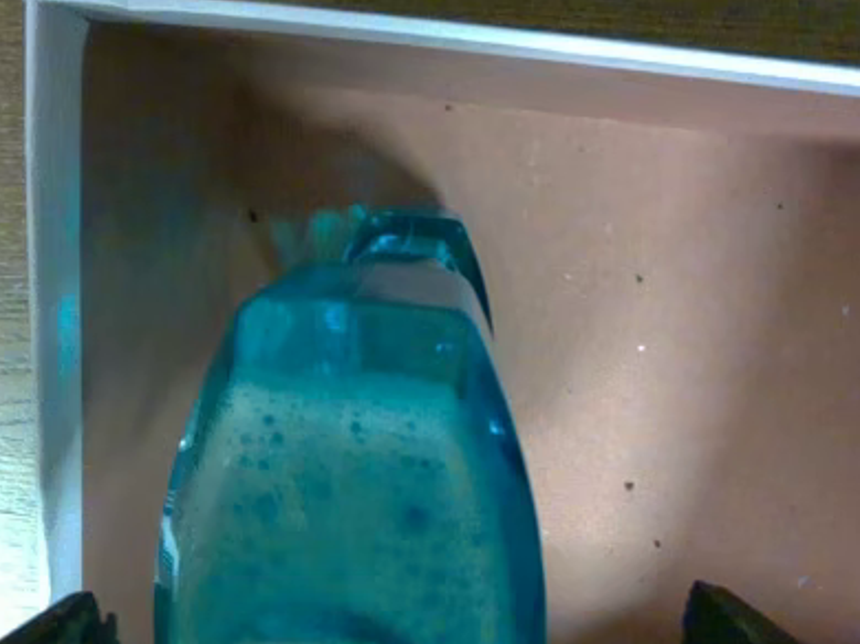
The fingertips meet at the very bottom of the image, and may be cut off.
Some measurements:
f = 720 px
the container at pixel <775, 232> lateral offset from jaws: Right 9.9 centimetres.
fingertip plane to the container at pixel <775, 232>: 10.2 centimetres.
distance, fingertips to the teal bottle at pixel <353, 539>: 2.5 centimetres.
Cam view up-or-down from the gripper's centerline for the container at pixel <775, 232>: Up.
